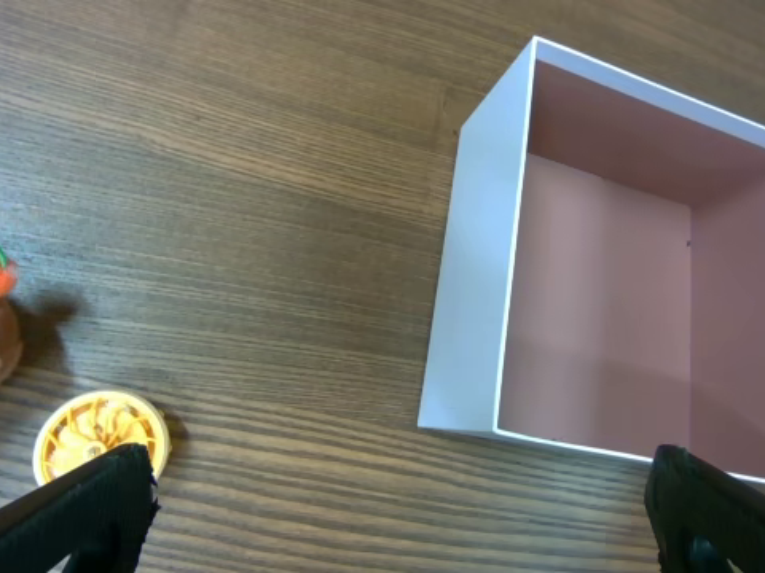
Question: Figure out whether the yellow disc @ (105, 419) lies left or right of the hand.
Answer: Left.

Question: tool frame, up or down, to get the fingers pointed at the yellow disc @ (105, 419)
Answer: Down.

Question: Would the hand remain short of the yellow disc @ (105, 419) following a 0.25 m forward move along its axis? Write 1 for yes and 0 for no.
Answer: 0

